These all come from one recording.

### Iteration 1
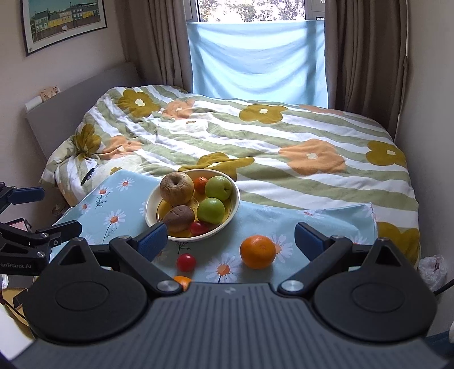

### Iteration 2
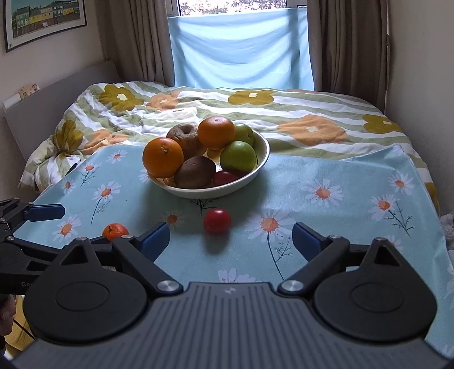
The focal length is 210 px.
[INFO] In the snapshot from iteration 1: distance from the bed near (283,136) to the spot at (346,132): 34.5 cm
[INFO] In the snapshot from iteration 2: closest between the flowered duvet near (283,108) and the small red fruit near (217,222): The small red fruit
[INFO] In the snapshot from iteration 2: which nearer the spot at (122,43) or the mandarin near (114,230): The mandarin near (114,230)
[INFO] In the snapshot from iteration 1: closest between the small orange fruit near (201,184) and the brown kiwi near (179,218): The brown kiwi
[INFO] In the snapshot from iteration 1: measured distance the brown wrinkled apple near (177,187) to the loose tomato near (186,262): 15.1 cm
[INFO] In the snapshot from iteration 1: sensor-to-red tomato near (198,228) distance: 36.7 cm
